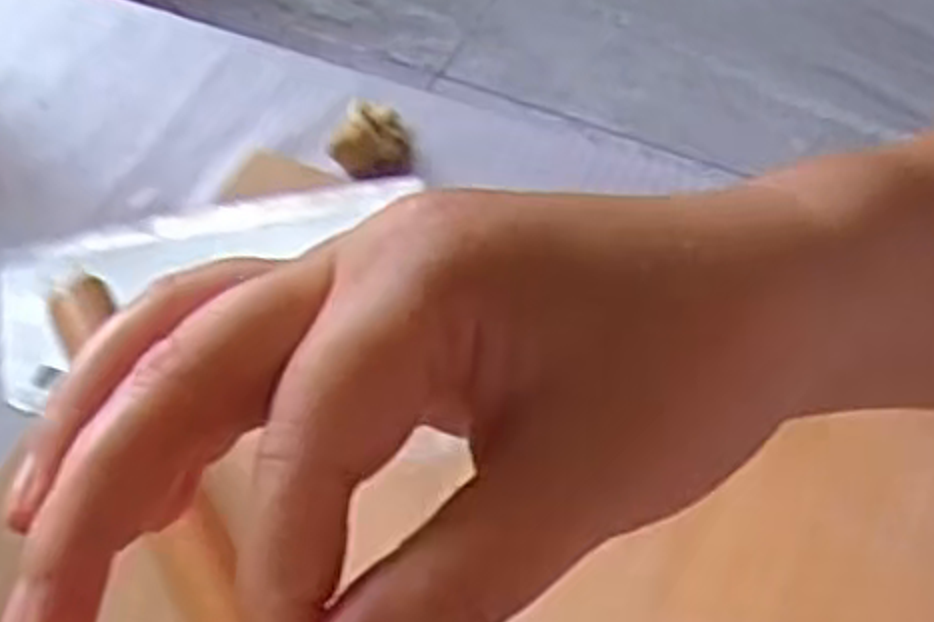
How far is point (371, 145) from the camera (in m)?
0.533
